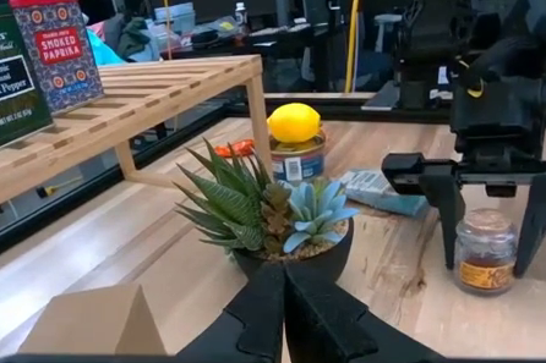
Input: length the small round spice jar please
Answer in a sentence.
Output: A ruler laid along the small round spice jar would read about 0.07 m.
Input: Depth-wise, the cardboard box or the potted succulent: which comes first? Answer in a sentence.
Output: Between the potted succulent and the cardboard box, the nearer to the camera turns out to be the cardboard box.
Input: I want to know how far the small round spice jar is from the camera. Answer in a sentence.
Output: Seen from the camera, the small round spice jar lies at a depth of 0.29 m.
